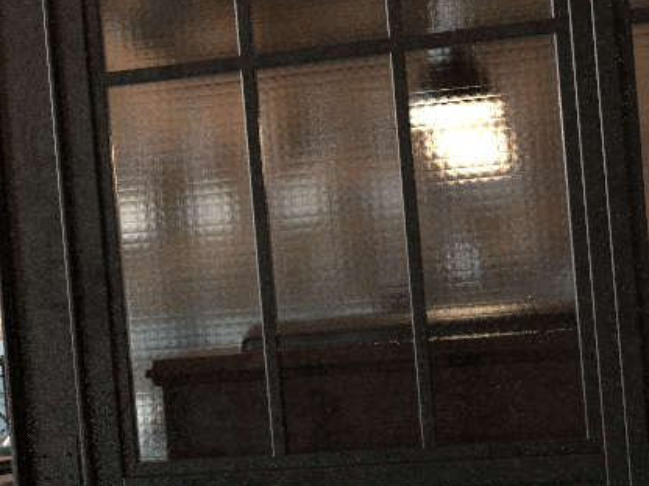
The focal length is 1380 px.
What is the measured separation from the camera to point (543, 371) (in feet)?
9.25

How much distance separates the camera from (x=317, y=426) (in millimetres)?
2879

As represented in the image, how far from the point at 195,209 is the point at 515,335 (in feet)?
2.33

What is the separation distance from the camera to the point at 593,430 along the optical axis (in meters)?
2.79

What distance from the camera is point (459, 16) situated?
9.33 ft

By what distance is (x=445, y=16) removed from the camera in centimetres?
285

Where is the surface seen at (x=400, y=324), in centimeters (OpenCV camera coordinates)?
(15, 17, 286)

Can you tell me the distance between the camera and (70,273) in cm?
291

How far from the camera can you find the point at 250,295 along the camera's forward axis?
2898mm

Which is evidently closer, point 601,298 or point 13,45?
point 601,298

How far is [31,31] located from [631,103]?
125 centimetres

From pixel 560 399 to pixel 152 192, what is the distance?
0.94 metres

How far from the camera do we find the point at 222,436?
2906mm

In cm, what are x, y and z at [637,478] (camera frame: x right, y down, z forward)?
(61, 47, 277)

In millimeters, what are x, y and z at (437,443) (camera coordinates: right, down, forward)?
(230, 410, 2846)

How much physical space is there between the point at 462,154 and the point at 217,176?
1.67 feet

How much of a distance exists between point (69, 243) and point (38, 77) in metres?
0.37

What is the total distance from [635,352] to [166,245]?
3.21 ft

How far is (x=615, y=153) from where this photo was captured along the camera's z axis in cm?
278
